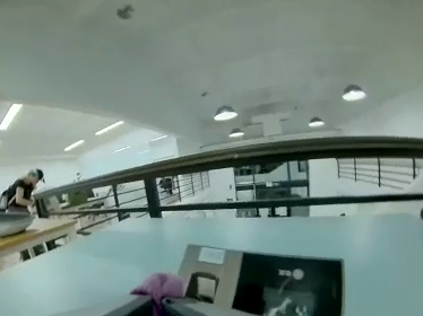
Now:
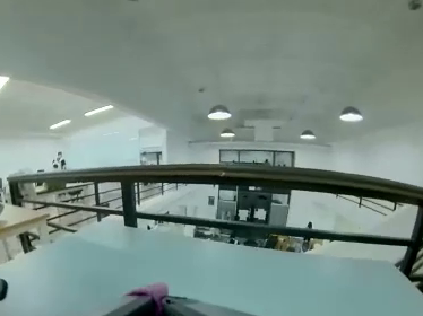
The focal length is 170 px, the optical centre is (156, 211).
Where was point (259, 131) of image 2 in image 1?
[267, 126]
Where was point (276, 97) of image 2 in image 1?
[278, 89]
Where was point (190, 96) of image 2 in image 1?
[194, 102]
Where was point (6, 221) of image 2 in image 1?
[36, 229]
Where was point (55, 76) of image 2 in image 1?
[66, 98]
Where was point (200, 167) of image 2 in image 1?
[212, 154]
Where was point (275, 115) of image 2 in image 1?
[280, 108]
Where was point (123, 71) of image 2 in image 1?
[128, 87]
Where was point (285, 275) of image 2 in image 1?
[308, 233]
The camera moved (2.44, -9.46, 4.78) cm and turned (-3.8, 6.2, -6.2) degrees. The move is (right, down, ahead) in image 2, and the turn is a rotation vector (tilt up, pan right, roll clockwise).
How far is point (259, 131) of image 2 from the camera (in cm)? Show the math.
Match in image 1: (267, 126)
Lens distortion: too large to triangulate
Depth by eye ≈ 491.5 cm
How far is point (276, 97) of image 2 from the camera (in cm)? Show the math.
Match in image 1: (278, 89)
Lens distortion: too large to triangulate
Depth by eye ≈ 353.1 cm
